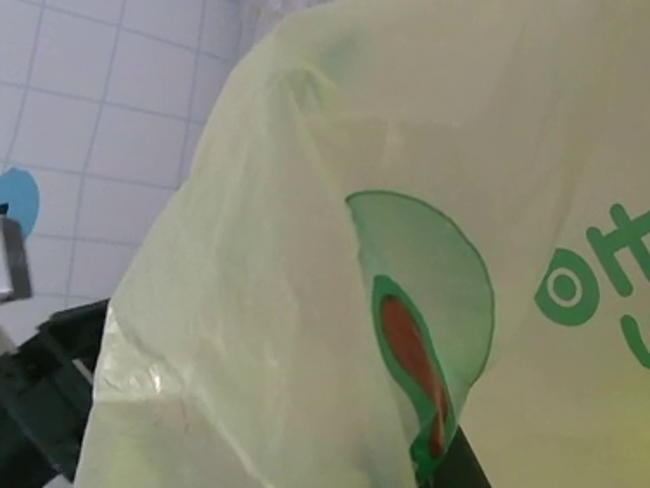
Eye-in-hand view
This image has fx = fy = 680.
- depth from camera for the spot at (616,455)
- 20.7 cm.
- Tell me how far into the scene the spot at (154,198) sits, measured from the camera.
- 81.4 cm.
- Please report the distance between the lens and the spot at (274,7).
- 67.8 cm.
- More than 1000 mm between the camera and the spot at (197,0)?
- No.
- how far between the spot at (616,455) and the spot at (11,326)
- 68.4 cm.
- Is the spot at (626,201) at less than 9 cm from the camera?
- No.
